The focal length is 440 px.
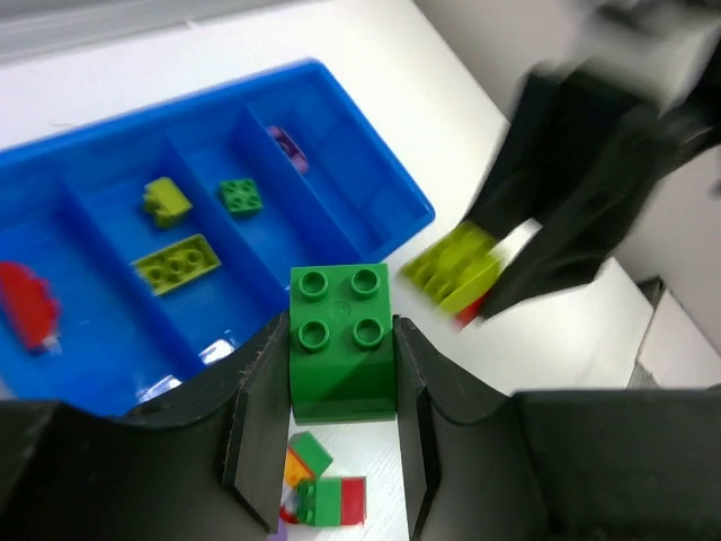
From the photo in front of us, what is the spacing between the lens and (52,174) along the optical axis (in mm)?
301

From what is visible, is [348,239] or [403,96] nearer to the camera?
[348,239]

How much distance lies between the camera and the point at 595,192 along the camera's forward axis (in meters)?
0.217

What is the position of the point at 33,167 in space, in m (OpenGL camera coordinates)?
(-0.215, 0.067, -0.284)

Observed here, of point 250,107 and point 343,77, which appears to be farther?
point 343,77

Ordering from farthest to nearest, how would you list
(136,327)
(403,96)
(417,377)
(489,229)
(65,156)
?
(403,96) → (136,327) → (65,156) → (489,229) → (417,377)

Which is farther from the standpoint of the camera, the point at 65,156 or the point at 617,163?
the point at 65,156

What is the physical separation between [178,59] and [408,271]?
38.0cm

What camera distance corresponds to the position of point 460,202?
23.28 inches

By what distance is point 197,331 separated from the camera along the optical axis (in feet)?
1.188

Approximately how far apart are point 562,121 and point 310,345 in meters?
0.198

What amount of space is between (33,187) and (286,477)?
0.273 m

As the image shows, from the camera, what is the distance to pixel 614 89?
0.215 meters

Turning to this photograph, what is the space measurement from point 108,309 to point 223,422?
12.45 inches

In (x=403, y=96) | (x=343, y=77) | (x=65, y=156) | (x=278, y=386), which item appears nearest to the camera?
(x=278, y=386)

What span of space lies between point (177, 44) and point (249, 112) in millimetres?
147

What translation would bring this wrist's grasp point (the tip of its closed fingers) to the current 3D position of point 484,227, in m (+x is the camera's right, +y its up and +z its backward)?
(0.078, 0.045, -0.112)

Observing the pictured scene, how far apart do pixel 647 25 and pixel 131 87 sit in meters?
0.420

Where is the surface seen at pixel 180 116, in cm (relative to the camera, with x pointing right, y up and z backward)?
(-14.5, 12.2, -34.6)

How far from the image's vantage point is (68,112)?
14.98 inches

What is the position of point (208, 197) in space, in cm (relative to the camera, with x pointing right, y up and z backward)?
(-12.5, 5.9, -35.4)

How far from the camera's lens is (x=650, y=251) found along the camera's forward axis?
0.742 meters

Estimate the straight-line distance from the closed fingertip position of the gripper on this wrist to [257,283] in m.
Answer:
0.238

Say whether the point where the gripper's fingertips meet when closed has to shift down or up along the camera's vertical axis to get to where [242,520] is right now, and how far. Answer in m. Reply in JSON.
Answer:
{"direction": "down", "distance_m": 0.028}

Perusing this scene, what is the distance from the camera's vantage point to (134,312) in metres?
0.339

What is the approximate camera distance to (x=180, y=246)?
1.181 feet

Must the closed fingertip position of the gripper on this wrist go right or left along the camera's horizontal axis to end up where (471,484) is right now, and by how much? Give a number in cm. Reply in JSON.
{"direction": "right", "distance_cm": 2.0}
